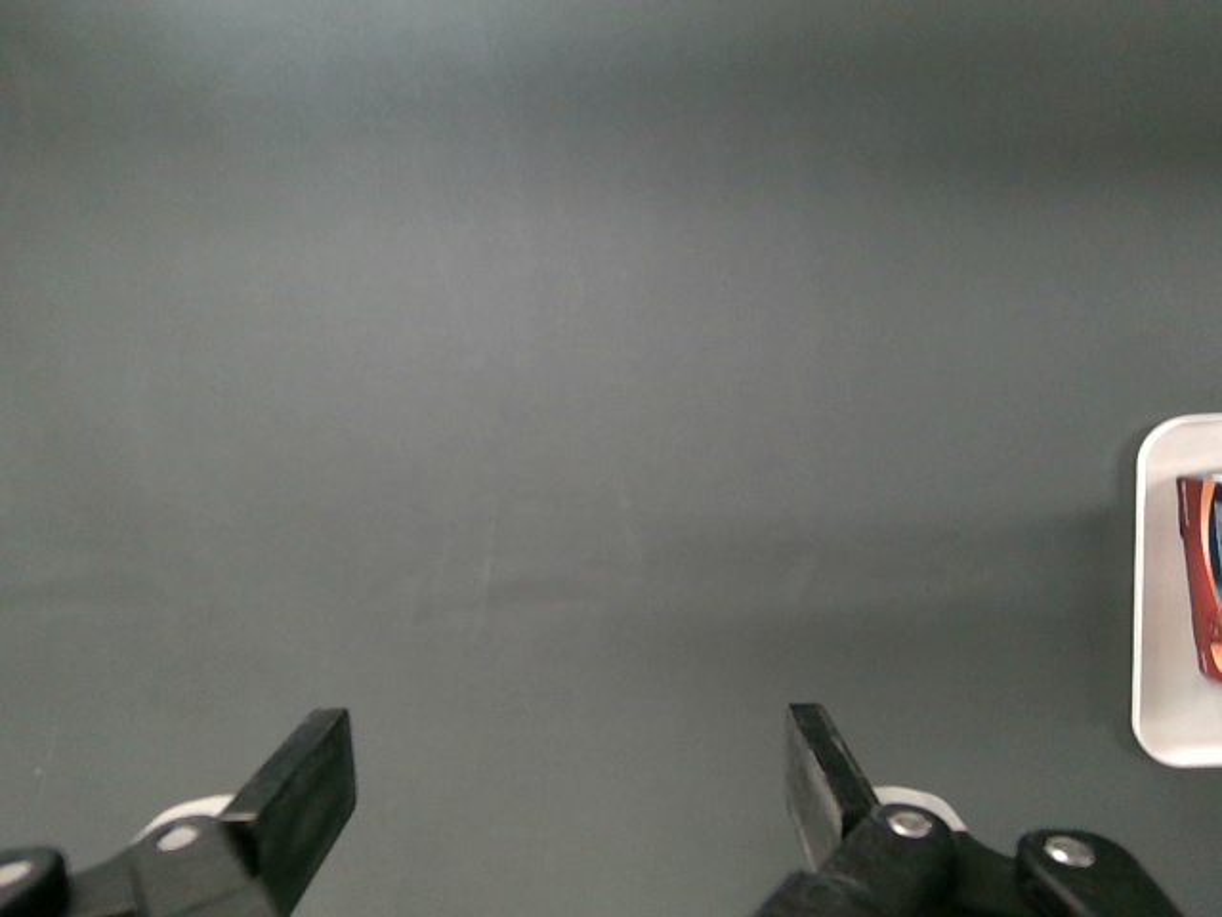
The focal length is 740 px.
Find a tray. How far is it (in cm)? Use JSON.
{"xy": [1156, 574], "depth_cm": 54.1}
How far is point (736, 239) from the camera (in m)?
0.531
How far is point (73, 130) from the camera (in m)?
0.548
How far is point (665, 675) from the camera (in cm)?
57.6
